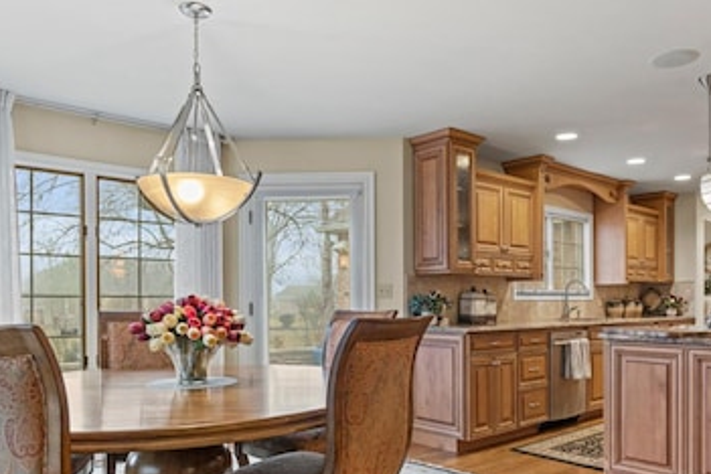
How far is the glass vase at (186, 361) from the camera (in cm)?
265.4
